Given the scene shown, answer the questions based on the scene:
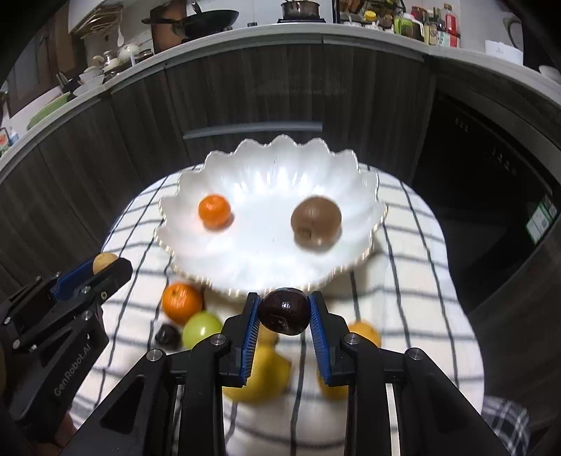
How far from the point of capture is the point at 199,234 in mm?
288

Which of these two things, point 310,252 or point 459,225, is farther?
point 459,225

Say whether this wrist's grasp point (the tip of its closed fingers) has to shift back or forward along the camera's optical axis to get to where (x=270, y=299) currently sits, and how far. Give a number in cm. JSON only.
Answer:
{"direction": "back", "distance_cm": 1.8}

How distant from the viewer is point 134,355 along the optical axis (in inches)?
7.32

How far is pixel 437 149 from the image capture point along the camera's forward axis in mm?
554

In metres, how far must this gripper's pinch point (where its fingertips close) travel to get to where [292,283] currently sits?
0.104

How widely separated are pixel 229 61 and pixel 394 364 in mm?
863

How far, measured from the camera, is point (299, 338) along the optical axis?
204mm

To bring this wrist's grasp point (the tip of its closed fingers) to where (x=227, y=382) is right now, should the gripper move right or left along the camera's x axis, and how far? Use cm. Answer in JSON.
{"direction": "left", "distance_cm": 2.0}

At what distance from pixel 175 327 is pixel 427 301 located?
0.291 metres

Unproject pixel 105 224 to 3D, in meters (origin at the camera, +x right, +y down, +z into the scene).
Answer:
(-0.870, -0.086, 0.793)

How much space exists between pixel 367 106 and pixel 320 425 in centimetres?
85.2

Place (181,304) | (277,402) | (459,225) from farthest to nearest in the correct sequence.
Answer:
(459,225)
(181,304)
(277,402)

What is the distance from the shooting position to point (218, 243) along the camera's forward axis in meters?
0.284

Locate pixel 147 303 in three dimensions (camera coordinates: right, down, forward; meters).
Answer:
(-0.176, 0.080, 0.233)

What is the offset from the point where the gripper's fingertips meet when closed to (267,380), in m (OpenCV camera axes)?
(-0.014, 0.068, 0.010)

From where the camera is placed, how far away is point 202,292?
0.241 meters

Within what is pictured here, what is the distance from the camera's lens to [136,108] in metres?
0.672

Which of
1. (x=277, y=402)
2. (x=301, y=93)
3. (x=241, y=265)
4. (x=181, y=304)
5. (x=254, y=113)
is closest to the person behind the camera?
(x=277, y=402)

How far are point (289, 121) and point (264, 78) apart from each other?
196 millimetres

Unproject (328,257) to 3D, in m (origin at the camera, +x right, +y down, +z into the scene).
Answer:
(0.053, 0.019, 0.252)

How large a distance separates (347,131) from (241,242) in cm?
66.9

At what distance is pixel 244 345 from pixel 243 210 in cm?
27.0

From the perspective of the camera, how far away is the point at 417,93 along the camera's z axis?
0.525m

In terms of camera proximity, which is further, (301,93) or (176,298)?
(301,93)

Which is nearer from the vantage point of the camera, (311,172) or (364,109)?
(311,172)

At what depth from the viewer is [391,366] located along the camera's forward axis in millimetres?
60
